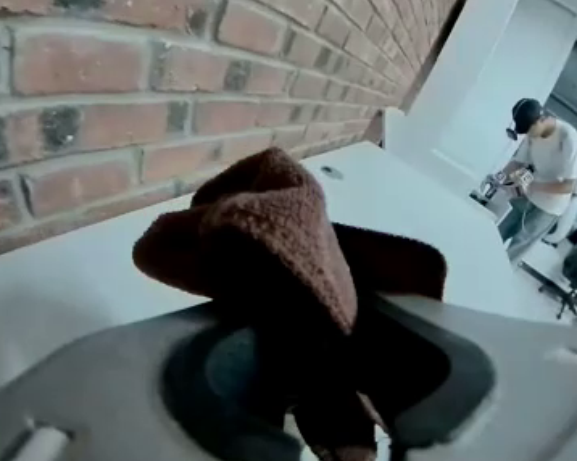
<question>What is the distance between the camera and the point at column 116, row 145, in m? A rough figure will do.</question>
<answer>0.21 m</answer>
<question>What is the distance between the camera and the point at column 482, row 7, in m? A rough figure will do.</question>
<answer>0.69 m</answer>
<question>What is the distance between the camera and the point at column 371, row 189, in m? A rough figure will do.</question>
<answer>0.57 m</answer>
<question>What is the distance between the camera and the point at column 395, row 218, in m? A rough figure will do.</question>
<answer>0.50 m</answer>
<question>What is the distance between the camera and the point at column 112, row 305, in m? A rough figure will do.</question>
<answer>0.20 m</answer>
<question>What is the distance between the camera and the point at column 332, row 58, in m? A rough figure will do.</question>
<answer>0.39 m</answer>
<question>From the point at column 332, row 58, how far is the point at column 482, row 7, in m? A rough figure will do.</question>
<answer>1.31 m</answer>
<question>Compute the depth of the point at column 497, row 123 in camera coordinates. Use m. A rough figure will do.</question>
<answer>1.64 m</answer>
